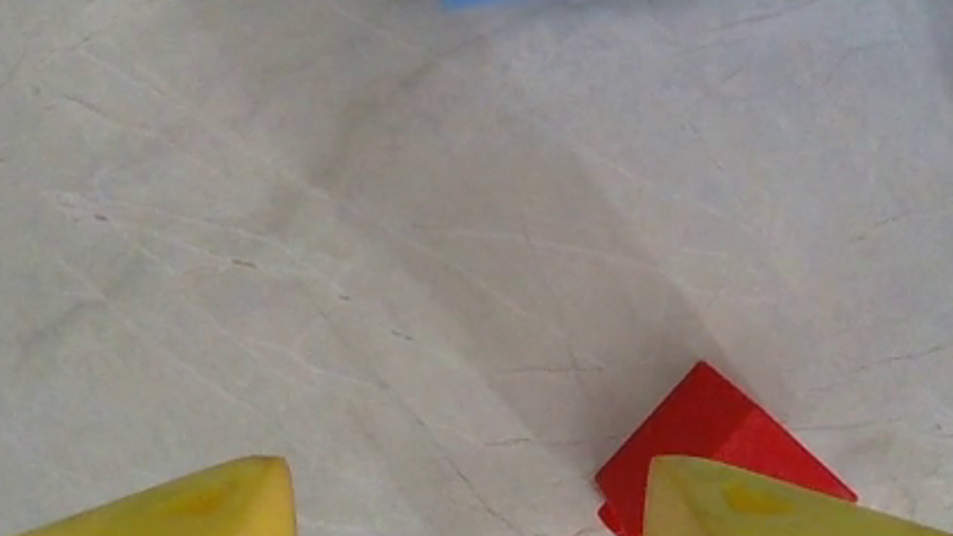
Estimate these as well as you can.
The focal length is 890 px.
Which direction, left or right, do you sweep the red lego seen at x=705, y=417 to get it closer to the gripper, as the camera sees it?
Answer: left
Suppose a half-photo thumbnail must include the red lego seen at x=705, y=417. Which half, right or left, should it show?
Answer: right
